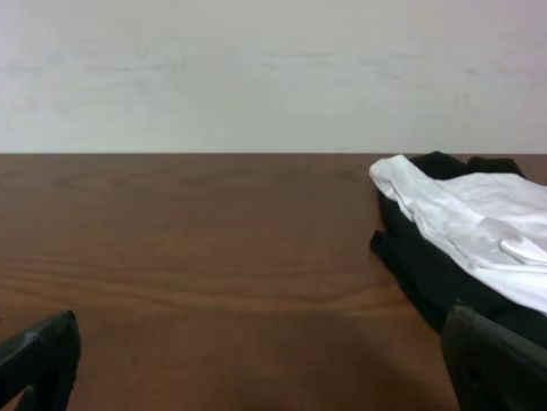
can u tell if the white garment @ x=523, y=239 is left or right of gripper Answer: Right.
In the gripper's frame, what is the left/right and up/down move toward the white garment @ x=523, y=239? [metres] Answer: 0.245 metres to the right; 0.100 metres down.
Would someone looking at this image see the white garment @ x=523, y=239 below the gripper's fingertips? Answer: No.
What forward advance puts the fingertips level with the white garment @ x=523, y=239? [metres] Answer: 0.226 metres.
